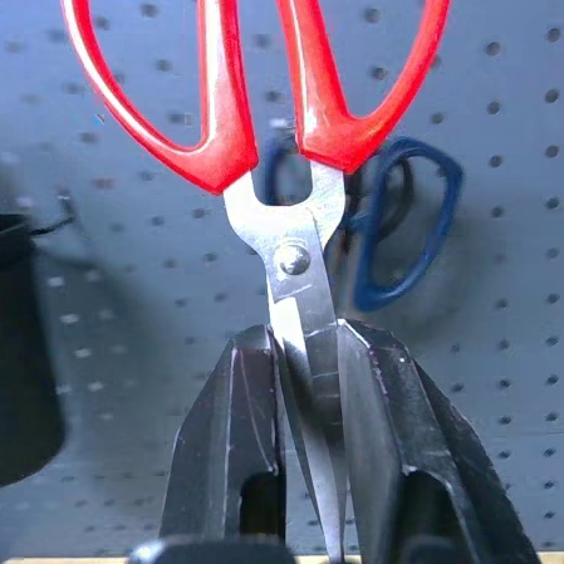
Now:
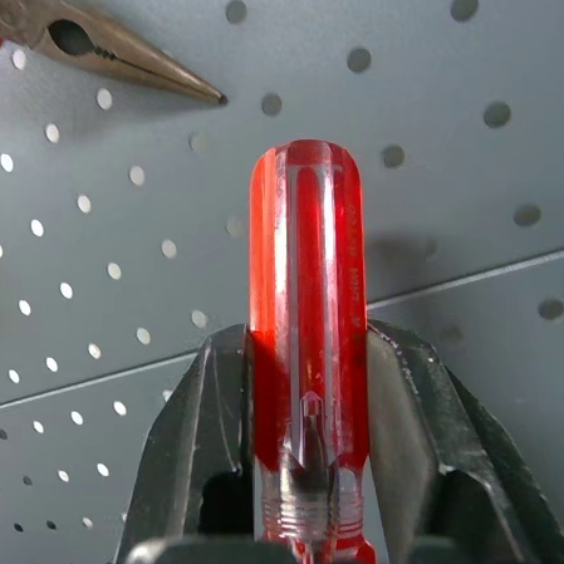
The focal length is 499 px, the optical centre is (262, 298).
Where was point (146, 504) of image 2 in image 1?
on the gripper
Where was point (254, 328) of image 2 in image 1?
on the gripper
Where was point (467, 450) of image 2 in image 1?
on the gripper
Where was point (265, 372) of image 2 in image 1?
on the gripper
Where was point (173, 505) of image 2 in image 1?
on the gripper
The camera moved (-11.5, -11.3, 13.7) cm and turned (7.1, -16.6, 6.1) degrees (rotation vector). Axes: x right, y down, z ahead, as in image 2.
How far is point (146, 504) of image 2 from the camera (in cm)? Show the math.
Same point in image 1: it moves with the camera, so can't triangulate
Depth ≈ 6.2 cm
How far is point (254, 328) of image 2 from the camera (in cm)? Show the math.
Same point in image 1: it moves with the camera, so can't triangulate
Depth ≈ 9.8 cm
